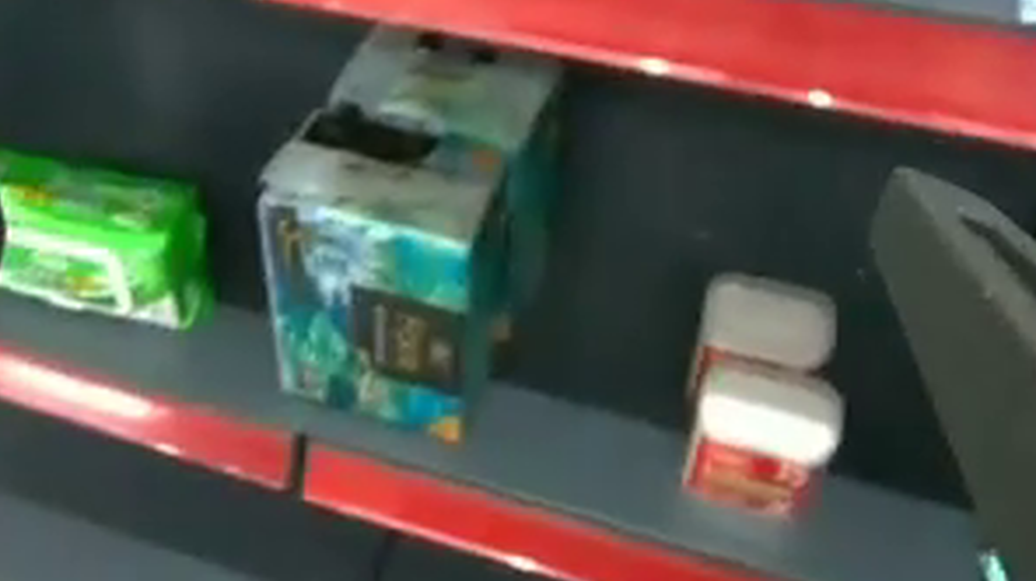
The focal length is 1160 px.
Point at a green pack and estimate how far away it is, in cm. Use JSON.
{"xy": [99, 229], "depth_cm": 77.0}
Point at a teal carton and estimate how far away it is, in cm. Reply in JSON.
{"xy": [404, 187], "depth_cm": 66.6}
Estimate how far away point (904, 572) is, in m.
0.696
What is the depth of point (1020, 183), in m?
0.721
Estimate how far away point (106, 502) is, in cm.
108.1
